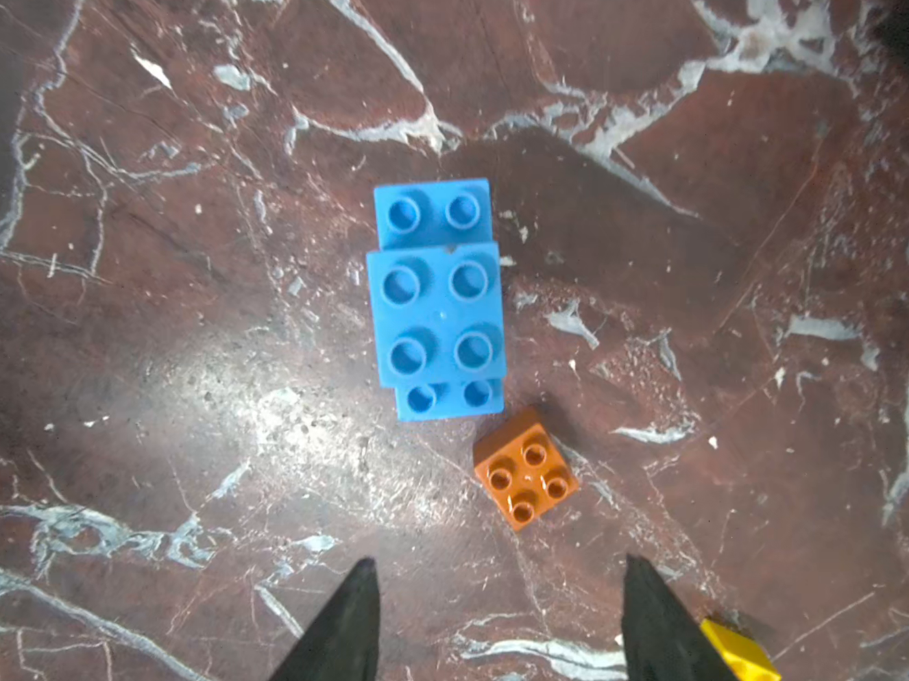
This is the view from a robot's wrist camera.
The camera is separated from the blue brick at <426, 214> by 5 inches.
As the crow flies, the orange brick at <526, 477> to the blue brick at <426, 214> is 4 inches.
